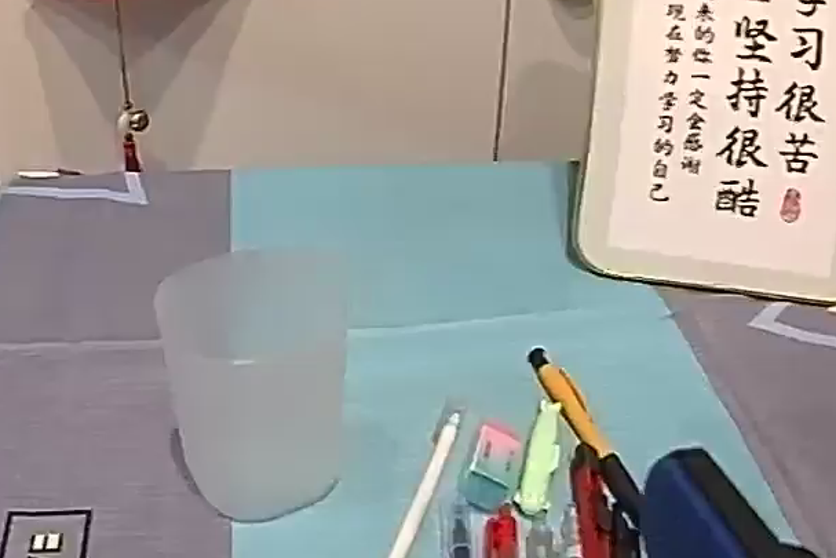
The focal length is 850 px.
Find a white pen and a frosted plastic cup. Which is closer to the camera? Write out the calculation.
White pen: at (451, 419), depth ≈ 39.4 cm
Frosted plastic cup: at (252, 325), depth ≈ 35.2 cm
Depths: 35.2 < 39.4
Answer: frosted plastic cup
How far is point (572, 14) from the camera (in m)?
0.763
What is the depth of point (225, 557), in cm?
33.1
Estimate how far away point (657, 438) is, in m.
0.377
